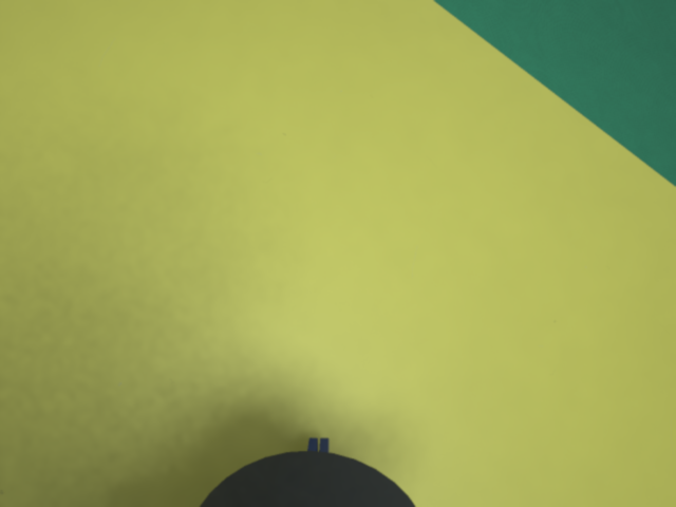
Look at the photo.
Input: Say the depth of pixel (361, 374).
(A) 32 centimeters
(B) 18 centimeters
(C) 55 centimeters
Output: (B)
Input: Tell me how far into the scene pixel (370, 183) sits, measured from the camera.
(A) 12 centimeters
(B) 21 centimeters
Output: (B)
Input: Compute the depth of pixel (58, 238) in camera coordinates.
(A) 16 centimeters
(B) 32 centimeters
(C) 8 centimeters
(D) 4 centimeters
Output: (A)
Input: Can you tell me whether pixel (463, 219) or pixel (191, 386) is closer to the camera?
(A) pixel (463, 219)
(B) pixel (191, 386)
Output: (B)
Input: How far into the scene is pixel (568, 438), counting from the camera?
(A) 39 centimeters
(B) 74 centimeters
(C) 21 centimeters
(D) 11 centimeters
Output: (C)
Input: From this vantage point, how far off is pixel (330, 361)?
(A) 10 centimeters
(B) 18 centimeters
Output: (B)
